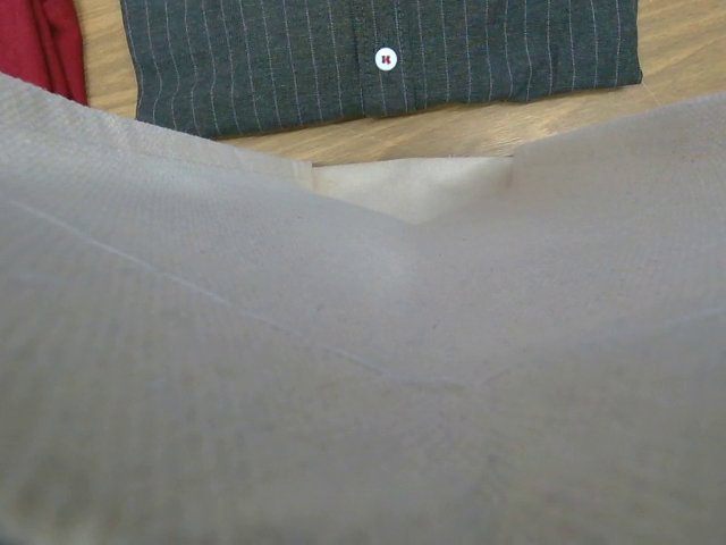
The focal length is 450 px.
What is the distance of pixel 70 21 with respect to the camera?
0.858 ft

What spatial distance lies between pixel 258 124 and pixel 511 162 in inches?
5.67

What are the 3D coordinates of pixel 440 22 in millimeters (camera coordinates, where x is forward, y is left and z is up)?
(228, -39, 132)

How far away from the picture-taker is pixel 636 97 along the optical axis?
25.0cm

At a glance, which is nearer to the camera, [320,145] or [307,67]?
[307,67]

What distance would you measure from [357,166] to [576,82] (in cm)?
12.8

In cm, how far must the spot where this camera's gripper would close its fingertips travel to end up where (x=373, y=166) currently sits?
14.0

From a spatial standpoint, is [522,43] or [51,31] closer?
[522,43]

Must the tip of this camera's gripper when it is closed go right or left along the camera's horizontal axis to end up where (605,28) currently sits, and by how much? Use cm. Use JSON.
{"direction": "right", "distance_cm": 13.2}

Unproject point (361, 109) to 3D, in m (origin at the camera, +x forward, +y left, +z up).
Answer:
(0.245, 0.003, 0.093)

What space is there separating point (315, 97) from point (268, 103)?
2.7cm

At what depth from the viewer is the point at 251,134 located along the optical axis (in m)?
0.265

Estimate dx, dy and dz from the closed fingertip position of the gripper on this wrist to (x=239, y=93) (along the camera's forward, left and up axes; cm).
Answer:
(9.4, 6.3, 12.0)

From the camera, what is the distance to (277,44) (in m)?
0.235

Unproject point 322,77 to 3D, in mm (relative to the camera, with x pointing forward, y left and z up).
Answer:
(237, 23, 107)

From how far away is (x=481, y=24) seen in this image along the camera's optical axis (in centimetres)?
23.1

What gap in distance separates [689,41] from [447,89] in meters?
0.140

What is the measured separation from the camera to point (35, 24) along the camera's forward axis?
25.4cm

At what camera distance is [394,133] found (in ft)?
0.854

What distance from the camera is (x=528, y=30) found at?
236mm

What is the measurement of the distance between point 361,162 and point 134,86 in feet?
0.481

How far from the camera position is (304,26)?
0.231 m

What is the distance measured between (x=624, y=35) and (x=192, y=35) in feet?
0.763
